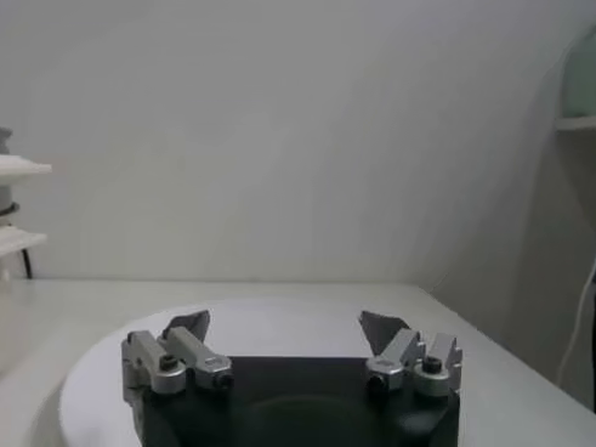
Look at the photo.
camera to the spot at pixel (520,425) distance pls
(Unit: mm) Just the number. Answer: 335
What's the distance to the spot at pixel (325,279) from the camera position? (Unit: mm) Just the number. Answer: 683
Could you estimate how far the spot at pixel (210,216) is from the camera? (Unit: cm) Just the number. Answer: 63.0
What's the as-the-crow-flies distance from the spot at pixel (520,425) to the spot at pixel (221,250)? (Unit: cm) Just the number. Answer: 45.1
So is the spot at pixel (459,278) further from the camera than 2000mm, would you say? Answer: Nope
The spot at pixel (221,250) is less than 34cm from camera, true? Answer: Nope
